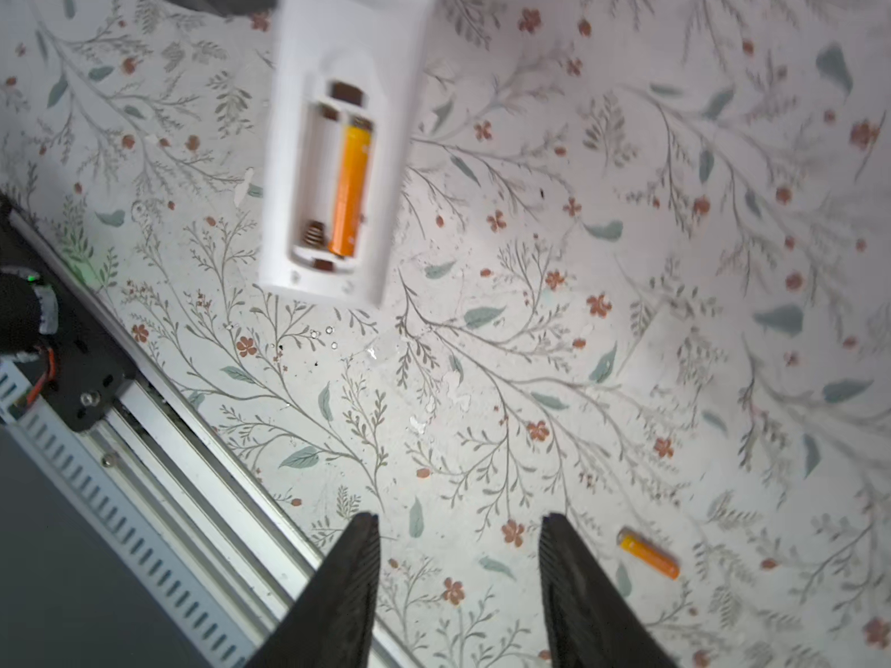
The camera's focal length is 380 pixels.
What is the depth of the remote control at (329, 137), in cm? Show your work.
Real size ≈ 4.7 cm
Edge pixels: (268, 130), (408, 148)
Size in pixels = √((408 − 268)² + (148 − 130)²) = 141 px
Distance = focal length × real size / size in pixels = 380 × 4.7 / 141 = 12.7 cm
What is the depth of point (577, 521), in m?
0.28
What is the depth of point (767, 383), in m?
0.26
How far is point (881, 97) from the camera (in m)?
0.25
